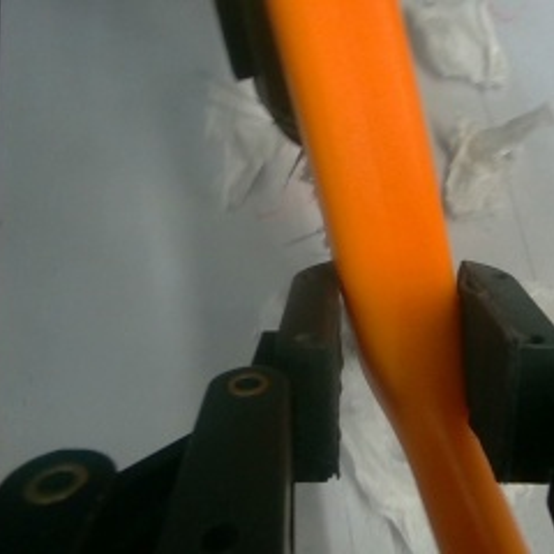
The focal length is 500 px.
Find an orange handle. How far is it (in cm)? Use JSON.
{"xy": [340, 40], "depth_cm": 8.4}
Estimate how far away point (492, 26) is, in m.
0.240
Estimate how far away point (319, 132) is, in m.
0.087
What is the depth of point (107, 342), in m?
0.170
